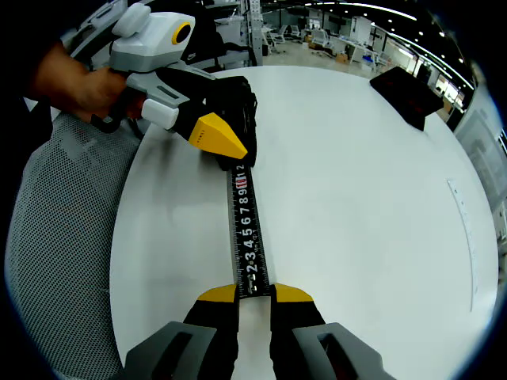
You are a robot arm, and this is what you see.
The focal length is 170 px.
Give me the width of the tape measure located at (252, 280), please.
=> I'd put it at 0.9 in.
